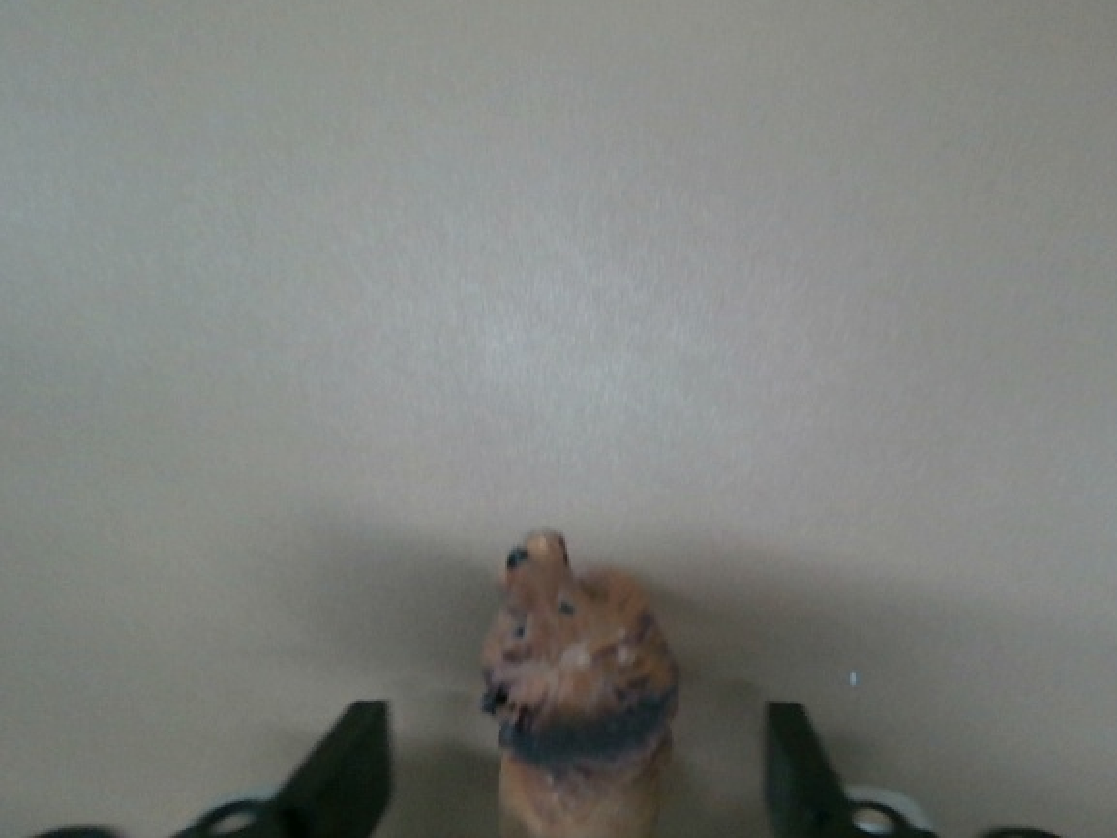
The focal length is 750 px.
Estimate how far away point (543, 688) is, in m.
0.118
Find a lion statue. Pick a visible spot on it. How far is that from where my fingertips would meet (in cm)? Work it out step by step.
Where the fingertips would meet: at (578, 729), depth: about 16.4 cm
Lion statue: at (579, 717), depth: about 11.8 cm
Forward = object depth - fingertip depth = 11.8 - 16.4 = -4.6 cm
Right of the fingertips: about 0.3 cm
Down from the fingertips: about -1.9 cm
Distance = sqrt(forward^2 + right^2 + down^2) = sqrt((-4.6)^2 + 0.3^2 + (-1.9)^2) = 5.0 cm
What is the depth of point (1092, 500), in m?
0.182
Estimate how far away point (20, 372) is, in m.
0.186
